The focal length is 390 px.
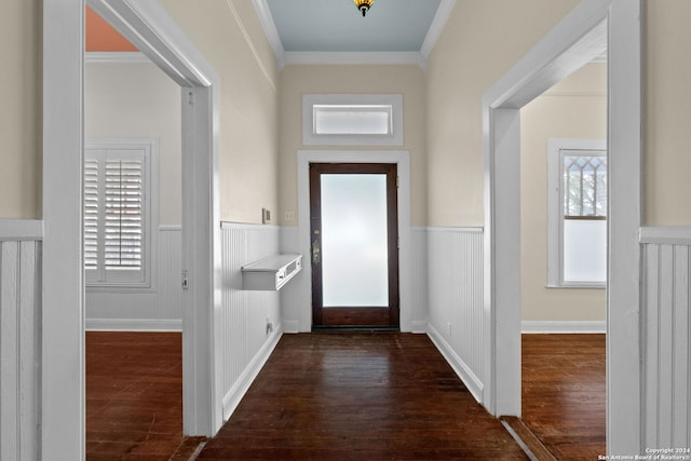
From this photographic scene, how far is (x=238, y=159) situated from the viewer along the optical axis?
8.71 feet

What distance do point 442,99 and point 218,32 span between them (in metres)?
2.07

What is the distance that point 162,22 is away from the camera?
1.58 m

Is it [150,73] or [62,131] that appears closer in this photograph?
[62,131]

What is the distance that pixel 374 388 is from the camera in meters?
2.76

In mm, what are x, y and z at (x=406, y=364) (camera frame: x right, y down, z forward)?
(508, 1115, 3236)

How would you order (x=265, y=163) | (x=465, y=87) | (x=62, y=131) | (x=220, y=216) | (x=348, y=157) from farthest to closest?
1. (x=348, y=157)
2. (x=265, y=163)
3. (x=465, y=87)
4. (x=220, y=216)
5. (x=62, y=131)

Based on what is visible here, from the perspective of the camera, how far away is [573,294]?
405 cm

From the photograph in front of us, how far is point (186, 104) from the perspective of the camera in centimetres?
212

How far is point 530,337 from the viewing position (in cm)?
392

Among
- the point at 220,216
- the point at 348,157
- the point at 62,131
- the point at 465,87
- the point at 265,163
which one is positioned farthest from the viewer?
the point at 348,157

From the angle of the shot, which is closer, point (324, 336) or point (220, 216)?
point (220, 216)

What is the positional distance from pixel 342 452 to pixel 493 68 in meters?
2.36

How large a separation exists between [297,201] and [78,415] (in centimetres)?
321

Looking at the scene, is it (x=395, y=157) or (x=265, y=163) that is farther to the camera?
(x=395, y=157)

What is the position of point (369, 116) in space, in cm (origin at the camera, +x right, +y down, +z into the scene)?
(27, -127, 430)

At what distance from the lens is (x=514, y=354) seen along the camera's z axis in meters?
2.35

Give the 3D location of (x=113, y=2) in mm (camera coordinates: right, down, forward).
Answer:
(-775, -762, 1300)

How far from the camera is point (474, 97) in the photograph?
106 inches

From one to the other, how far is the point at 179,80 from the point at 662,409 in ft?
7.79

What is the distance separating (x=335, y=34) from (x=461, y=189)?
6.66 feet

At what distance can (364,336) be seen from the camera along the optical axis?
4.06 meters

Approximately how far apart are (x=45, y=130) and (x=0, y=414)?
2.32ft
